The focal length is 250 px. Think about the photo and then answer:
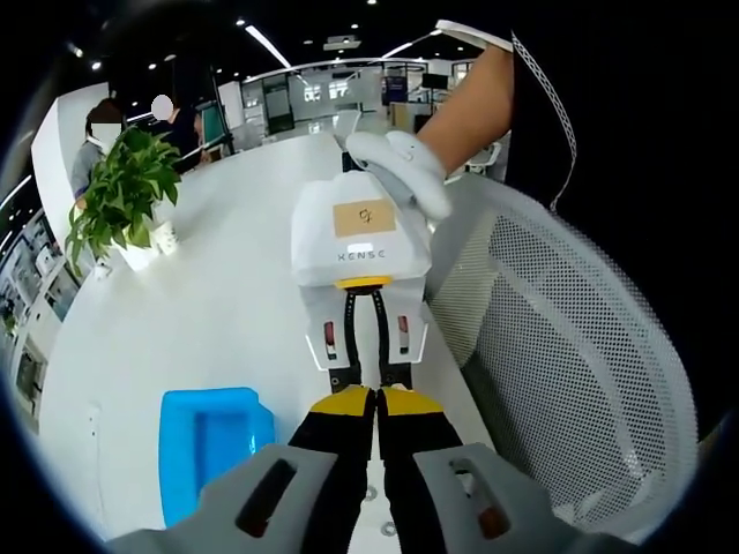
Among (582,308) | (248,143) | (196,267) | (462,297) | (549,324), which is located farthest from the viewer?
(248,143)

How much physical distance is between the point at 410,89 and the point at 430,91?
1.562 feet

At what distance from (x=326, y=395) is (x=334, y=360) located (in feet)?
0.292

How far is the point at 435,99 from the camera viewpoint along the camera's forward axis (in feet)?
12.072

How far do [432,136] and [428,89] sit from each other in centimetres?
492.6

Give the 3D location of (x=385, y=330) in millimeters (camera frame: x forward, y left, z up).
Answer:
(162, -7, -34)

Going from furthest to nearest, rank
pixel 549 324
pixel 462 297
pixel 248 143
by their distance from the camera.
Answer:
pixel 248 143, pixel 462 297, pixel 549 324

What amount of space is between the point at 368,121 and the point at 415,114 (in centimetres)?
117.4

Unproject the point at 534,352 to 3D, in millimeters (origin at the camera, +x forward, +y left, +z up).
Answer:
(191, -154, -70)

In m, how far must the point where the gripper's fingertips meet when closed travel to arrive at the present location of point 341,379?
0.055

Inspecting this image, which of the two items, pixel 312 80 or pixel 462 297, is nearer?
pixel 462 297

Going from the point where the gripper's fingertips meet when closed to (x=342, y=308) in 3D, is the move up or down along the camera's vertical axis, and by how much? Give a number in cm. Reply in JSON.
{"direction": "up", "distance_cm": 3.9}

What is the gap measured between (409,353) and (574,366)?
0.495 feet

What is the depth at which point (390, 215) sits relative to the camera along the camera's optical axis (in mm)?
97

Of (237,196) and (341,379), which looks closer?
(341,379)

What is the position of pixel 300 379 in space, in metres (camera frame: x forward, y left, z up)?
(0.238, 0.078, -0.106)

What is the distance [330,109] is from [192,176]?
15.505 feet

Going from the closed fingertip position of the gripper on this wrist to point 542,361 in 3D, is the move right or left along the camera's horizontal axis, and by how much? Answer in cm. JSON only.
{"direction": "right", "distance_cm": 15.5}

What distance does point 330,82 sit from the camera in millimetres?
4036

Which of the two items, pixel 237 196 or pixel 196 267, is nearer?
pixel 196 267

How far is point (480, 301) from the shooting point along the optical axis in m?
0.267

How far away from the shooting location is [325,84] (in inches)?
159.84

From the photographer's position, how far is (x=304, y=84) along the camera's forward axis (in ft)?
13.025

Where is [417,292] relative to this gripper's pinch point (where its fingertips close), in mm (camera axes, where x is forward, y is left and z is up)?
(46, -25, 50)

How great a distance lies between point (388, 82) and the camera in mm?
3873

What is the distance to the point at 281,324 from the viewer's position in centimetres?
29.2

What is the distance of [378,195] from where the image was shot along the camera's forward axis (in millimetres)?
99
